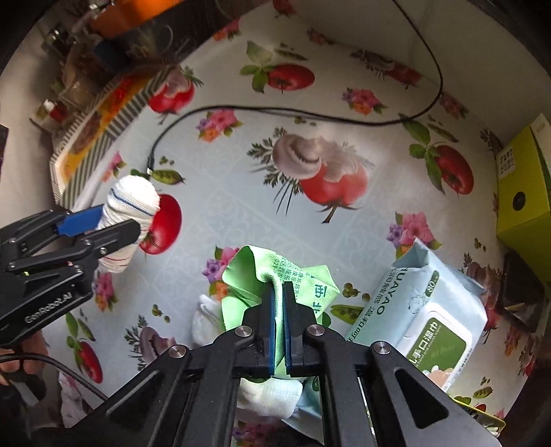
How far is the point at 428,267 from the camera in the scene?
4.33 inches

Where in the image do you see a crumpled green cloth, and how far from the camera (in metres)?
(275,275), 0.119 metres

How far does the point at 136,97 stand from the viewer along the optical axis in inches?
9.44

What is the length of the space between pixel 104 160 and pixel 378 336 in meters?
0.428

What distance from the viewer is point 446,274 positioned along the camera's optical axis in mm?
107

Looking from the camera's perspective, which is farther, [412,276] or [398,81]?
[398,81]

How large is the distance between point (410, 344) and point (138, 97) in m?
0.450

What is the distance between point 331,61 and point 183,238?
0.322 metres

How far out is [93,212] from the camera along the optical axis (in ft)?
0.434

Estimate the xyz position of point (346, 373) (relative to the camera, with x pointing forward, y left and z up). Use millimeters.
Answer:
(55, -23, -45)

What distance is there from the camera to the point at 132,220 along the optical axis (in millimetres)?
131

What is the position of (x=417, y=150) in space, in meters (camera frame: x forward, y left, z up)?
(0.188, -0.163, 0.095)

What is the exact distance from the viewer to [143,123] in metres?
0.219

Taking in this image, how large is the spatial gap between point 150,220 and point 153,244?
6.3 cm

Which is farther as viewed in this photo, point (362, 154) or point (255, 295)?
point (362, 154)

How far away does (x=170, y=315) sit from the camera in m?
0.180

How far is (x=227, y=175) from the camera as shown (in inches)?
8.08

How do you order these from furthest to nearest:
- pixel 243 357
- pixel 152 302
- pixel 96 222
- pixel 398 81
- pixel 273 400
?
1. pixel 398 81
2. pixel 152 302
3. pixel 96 222
4. pixel 273 400
5. pixel 243 357
